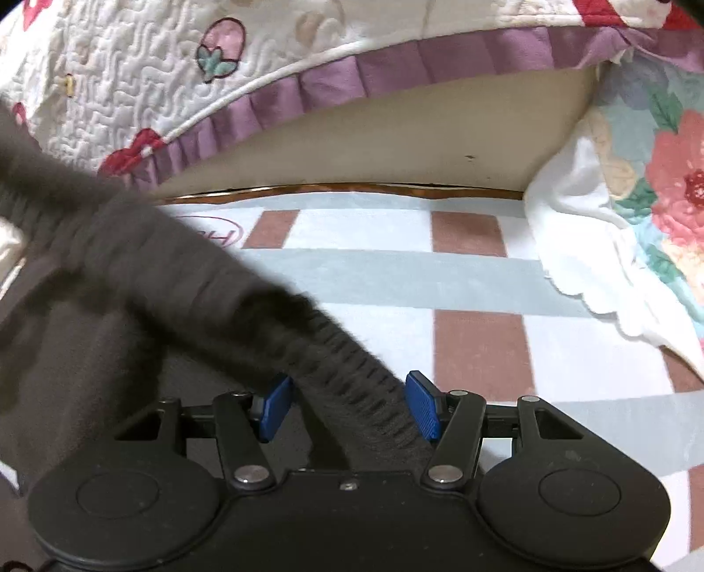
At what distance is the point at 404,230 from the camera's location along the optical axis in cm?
30.2

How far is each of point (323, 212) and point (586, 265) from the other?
26.7cm

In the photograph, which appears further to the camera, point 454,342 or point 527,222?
point 527,222

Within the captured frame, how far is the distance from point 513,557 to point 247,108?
38.0 centimetres

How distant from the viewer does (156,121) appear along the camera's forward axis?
0.318 m

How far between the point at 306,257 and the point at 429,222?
0.399 ft

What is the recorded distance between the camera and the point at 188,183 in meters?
0.395

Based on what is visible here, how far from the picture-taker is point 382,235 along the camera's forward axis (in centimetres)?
30.1

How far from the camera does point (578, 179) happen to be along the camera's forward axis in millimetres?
263

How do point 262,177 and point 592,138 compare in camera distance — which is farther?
point 262,177

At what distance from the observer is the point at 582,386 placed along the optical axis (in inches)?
7.19

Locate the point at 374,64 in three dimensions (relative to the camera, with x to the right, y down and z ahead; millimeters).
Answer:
(24, -216, 237)

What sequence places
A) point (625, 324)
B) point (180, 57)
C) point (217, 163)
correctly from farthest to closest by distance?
point (217, 163)
point (180, 57)
point (625, 324)

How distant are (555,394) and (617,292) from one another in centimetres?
12.6

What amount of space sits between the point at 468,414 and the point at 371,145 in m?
0.311

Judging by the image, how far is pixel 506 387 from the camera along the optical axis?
0.633ft

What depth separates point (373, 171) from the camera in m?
0.348

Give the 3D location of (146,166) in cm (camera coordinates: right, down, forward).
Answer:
(-28.4, -19.6, 37.1)

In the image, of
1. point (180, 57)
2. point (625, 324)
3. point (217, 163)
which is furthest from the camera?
point (217, 163)

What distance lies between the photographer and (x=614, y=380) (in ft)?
0.589

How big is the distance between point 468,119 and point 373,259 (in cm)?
17.4

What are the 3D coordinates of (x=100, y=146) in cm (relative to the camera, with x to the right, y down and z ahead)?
(-37.3, -24.0, 34.9)
